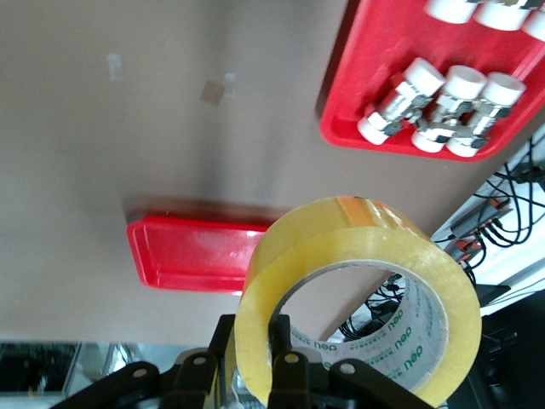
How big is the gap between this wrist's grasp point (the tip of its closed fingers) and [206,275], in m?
0.635

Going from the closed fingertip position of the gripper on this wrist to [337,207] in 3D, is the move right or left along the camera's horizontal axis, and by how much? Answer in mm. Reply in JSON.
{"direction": "right", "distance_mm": 38}

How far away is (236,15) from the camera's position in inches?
13.26

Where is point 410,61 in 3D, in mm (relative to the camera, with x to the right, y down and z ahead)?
(157, -170, 380)

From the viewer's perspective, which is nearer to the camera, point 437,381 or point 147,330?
point 437,381

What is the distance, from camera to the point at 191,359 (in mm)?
118

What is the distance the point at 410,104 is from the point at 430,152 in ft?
0.354

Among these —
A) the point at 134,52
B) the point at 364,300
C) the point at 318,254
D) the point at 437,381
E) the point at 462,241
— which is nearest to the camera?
the point at 318,254

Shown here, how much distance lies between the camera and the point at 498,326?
35.12 inches

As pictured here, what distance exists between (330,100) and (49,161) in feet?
1.370

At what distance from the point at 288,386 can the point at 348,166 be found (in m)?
0.445

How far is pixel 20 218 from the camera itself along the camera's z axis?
0.594 metres

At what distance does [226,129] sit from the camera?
0.450 metres

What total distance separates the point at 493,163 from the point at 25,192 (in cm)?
76.0

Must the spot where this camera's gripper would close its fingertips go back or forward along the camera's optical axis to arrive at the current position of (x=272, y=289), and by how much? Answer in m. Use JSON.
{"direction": "back", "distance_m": 0.030}

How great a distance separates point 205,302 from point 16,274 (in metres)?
0.450

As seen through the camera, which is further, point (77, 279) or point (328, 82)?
point (77, 279)

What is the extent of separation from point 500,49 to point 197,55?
34.2 cm

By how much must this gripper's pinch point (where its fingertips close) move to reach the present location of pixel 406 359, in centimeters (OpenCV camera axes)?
(7.8, 1.5, 0.4)

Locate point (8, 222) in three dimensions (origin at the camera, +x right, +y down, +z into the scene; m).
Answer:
(-0.492, 0.027, 0.603)

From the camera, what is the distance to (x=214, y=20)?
13.38 inches

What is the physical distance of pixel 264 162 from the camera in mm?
501

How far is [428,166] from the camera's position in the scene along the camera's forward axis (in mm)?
517

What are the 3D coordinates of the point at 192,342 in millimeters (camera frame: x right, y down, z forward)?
(-305, 494, 1206)

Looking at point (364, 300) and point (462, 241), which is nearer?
point (462, 241)

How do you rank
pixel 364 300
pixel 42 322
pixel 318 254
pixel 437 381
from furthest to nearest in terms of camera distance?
pixel 42 322, pixel 364 300, pixel 437 381, pixel 318 254

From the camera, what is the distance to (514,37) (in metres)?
0.361
